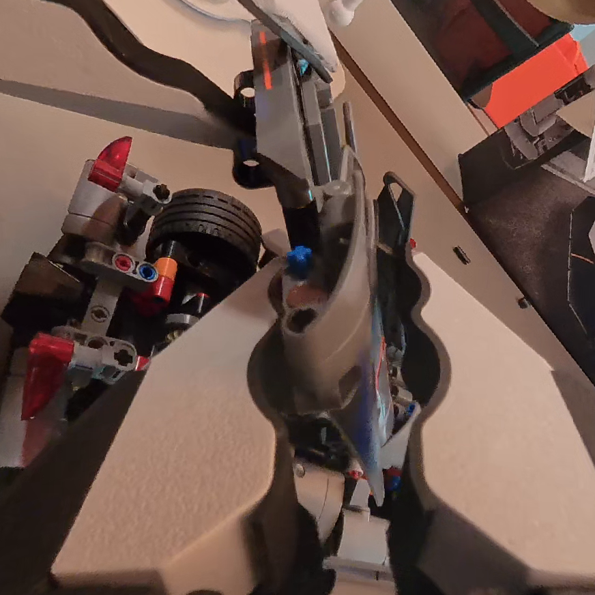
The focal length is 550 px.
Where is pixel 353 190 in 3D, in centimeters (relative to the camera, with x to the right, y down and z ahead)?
(1.2, -2.1, 11.1)

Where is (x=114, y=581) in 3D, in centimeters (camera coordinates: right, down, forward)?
(-2.0, 3.2, 6.4)

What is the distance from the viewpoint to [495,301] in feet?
1.42

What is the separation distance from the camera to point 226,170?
291 mm

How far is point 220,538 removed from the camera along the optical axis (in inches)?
2.64

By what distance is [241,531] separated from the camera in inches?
2.69

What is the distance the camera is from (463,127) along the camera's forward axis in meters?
0.55

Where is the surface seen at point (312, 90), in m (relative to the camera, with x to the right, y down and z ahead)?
(0.004, -0.044, 0.119)

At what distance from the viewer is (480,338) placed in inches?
3.85

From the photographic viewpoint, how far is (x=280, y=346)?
4.05 inches

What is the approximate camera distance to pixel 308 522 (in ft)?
0.53

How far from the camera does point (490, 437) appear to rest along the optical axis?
7.8 centimetres
